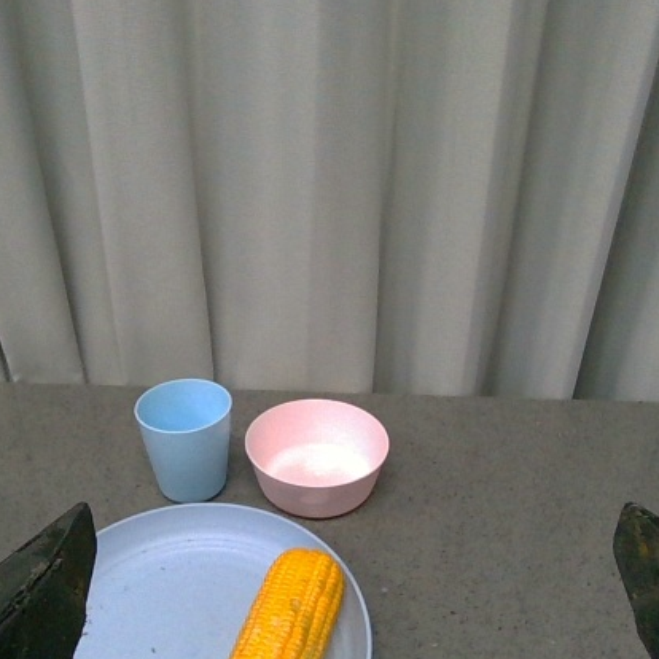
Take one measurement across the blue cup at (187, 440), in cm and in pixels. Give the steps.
True size: about 6.6 cm
Edge pixels: (144, 440), (228, 440)
Size in the image = 228 - 144 = 84 px
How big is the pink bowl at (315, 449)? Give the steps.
True size: about 11.4 cm
Edge pixels: (250, 459), (384, 459)
Size in the image = 384 - 250 = 134 px
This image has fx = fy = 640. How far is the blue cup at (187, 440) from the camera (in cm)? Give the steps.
Distance from the camera = focal length * true size / size in the image = 640 * 6.6 / 84 = 50.3 cm
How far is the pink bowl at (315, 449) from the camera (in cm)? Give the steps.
Distance from the camera = focal length * true size / size in the image = 640 * 11.4 / 134 = 54.4 cm
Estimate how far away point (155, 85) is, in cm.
52.4
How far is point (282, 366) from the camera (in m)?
0.675
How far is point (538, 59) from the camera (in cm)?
54.2
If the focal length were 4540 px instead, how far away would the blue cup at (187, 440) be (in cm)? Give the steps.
Distance from the camera = focal length * true size / size in the image = 4540 * 6.6 / 84 = 356.7 cm
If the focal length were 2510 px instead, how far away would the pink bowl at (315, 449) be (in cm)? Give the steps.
Distance from the camera = focal length * true size / size in the image = 2510 * 11.4 / 134 = 213.5 cm
